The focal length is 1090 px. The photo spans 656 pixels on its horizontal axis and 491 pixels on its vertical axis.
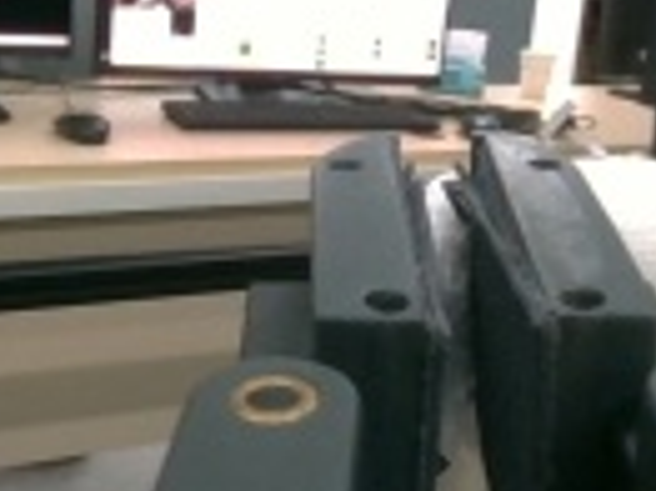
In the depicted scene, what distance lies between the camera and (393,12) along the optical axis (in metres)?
1.849

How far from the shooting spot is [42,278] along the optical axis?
102.7 centimetres

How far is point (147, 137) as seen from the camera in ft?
4.987

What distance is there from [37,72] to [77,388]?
1.849ft

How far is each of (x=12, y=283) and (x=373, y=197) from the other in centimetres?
96.0

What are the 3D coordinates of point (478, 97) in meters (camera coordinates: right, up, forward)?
(0.281, 0.280, 2.029)

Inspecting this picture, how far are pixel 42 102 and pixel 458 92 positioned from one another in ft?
2.565

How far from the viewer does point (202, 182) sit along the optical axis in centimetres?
141.3

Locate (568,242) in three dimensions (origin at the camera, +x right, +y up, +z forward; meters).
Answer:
(0.020, 0.000, 0.089)

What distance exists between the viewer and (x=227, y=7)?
173.9 centimetres

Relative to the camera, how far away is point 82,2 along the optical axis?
168.9 centimetres

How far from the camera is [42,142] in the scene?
1.431 metres

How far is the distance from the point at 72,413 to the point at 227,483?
57.43 inches

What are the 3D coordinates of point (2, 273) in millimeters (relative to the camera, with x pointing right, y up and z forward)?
(-305, -24, 1016)

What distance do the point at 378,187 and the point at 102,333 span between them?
1389mm

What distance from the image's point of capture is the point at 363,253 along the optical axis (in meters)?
0.090

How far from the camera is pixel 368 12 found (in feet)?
6.014
